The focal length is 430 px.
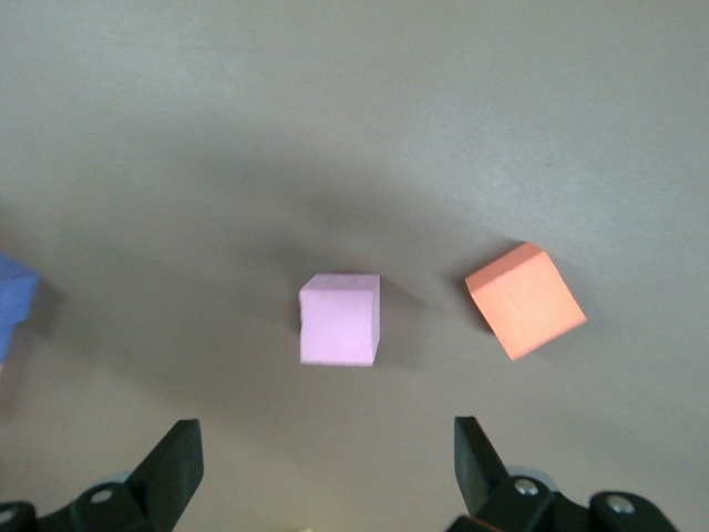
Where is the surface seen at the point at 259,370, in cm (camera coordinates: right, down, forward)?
(-9.6, 10.2, 42.3)

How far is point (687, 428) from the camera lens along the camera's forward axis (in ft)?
1.177

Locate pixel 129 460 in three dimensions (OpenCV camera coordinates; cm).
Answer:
(-25.3, 21.4, 47.2)

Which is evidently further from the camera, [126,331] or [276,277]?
[126,331]

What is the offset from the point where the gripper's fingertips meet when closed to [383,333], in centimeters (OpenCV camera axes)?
(3.5, 0.0, 23.1)

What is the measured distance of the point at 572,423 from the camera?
376 millimetres

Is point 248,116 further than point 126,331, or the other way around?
point 126,331

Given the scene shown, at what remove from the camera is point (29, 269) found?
45.2 cm

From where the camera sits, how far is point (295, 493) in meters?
0.440

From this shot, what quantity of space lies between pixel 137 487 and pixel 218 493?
1.319 ft

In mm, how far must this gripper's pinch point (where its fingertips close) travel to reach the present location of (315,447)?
290

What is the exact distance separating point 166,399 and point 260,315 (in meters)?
0.147

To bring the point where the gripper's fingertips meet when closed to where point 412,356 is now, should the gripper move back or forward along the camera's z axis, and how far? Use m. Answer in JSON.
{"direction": "forward", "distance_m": 0.228}

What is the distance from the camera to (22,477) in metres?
0.503

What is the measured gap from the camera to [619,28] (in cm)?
31.8

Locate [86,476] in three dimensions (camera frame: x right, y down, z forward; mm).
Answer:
(-310, 238, 486)

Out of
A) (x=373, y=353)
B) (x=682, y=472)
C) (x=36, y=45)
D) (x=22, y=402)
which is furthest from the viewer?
(x=22, y=402)

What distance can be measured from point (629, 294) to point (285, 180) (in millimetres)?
307

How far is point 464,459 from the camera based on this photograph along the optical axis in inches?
5.28

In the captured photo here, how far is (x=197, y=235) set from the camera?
1.345ft

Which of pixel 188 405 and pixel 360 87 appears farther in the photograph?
pixel 188 405

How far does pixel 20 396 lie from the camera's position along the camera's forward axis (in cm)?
48.3

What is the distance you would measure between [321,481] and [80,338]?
0.975 ft

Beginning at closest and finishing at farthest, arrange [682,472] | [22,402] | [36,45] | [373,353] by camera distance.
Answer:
[373,353]
[682,472]
[36,45]
[22,402]

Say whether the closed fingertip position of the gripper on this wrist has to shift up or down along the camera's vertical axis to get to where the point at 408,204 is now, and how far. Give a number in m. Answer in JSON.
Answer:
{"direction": "up", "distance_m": 0.114}

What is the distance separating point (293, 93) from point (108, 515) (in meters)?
0.344

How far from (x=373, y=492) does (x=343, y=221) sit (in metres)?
0.269
